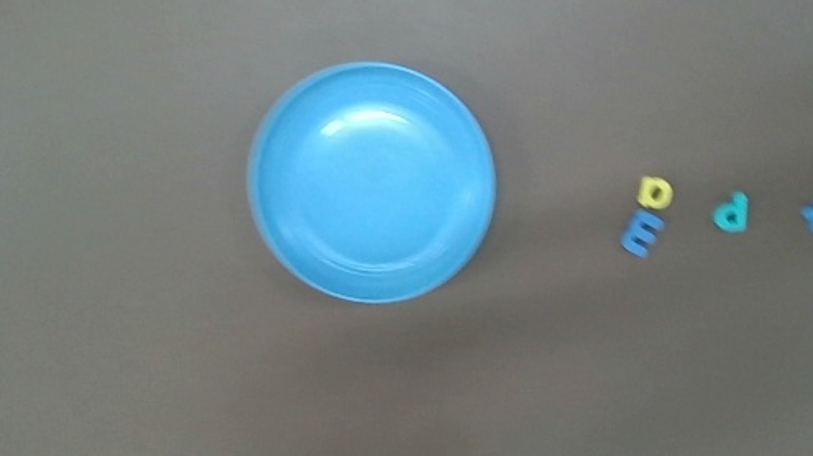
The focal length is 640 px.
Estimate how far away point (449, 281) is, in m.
0.561
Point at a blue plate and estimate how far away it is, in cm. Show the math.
Position in the image: (373, 182)
Edges: (248, 182), (496, 182)
Span in pixels = 496 - 248 = 248 px
Actual span ≈ 20.1 cm
Distance from the camera = focal length * actual span / span in pixels = 640 * 20.1 / 248 = 51.9 cm
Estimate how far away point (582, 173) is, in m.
0.542
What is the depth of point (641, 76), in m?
0.525
